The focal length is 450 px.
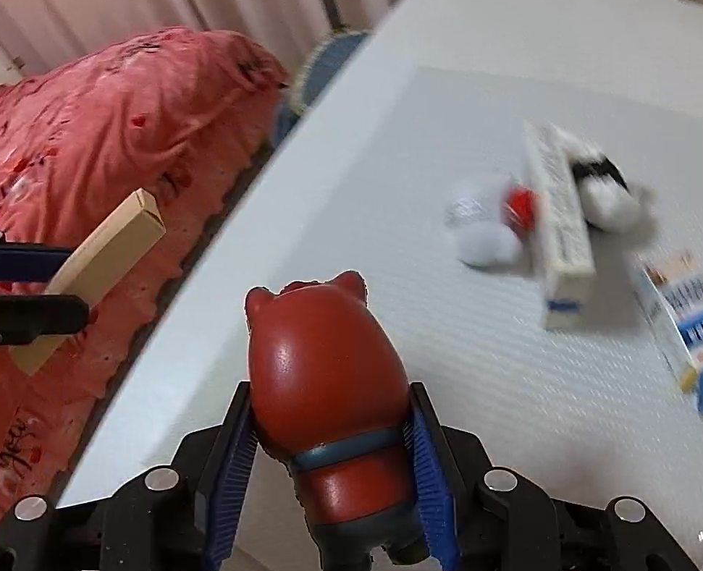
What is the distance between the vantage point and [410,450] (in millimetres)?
104

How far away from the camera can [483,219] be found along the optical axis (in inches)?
9.91

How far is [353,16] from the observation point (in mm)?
1211

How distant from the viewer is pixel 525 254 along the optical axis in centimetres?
25.9

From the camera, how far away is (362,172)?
1.108 feet

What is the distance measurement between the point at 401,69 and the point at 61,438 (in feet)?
4.046

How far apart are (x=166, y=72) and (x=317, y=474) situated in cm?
131.0

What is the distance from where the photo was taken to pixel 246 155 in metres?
1.446

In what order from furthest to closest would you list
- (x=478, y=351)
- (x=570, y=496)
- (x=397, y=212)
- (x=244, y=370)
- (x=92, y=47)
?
1. (x=92, y=47)
2. (x=397, y=212)
3. (x=244, y=370)
4. (x=478, y=351)
5. (x=570, y=496)

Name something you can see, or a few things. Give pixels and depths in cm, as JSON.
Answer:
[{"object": "red bear-shaped toy", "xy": [326, 373], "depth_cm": 10.4}, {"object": "pink bedspread", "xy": [94, 200], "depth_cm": 96.0}]

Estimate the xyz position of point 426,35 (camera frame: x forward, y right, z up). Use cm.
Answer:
(44.0, 8.8, 27.9)

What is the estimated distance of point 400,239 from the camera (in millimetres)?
292

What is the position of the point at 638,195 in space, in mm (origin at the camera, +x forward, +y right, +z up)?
(258, 198, 62)

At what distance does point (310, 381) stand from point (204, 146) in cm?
129.1

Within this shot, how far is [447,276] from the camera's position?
0.267 metres

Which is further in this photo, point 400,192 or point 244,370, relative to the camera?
point 400,192

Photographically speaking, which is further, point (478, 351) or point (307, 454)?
point (478, 351)

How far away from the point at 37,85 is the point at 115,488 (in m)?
2.372
